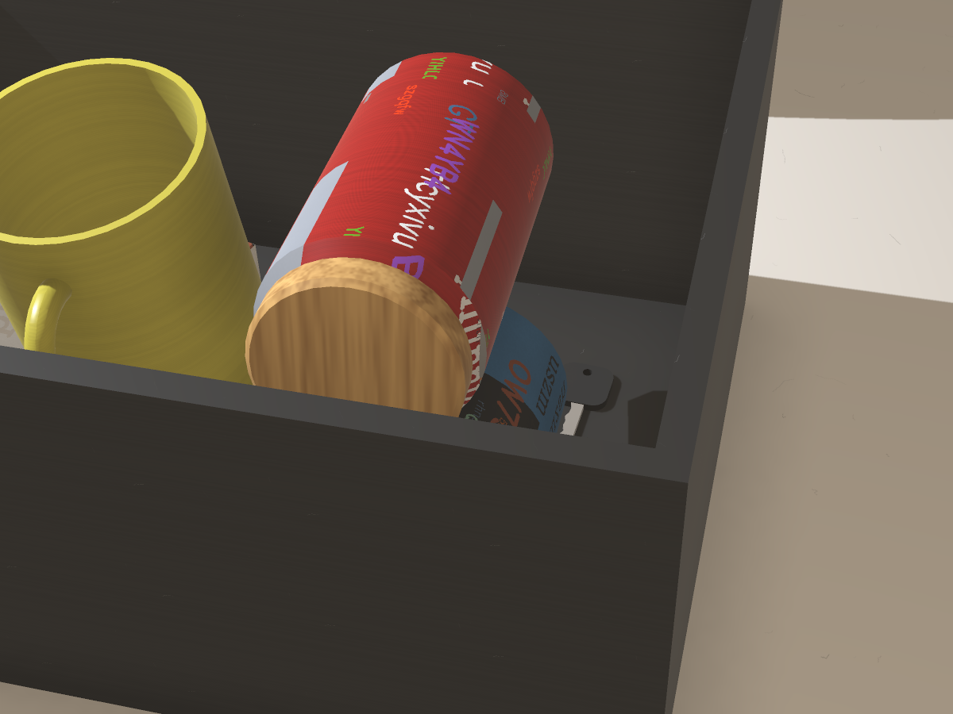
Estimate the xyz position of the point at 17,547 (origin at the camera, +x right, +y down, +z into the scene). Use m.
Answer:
(-0.150, 0.062, 0.529)

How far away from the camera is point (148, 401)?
18.14 inches

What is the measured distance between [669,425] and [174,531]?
0.161 meters

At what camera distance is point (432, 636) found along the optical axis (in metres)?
0.509

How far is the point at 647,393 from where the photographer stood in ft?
2.254

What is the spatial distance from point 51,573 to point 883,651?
298 mm

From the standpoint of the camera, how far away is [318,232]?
0.504 meters

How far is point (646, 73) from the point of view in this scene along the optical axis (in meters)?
0.644

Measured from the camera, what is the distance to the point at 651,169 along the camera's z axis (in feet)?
2.220

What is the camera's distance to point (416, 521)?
1.543 feet

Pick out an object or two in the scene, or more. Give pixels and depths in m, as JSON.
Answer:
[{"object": "key", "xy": [584, 392], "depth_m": 0.684}, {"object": "mug", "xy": [141, 262], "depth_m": 0.536}]

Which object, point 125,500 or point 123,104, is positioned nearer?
point 125,500

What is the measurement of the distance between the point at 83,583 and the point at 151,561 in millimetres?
33

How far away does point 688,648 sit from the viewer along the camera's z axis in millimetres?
598

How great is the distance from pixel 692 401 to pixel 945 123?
0.429 metres

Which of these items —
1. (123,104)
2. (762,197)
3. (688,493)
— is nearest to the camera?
(688,493)

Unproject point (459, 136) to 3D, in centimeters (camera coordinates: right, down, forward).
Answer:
(-0.6, -7.5, 55.1)

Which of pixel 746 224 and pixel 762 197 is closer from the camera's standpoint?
pixel 746 224
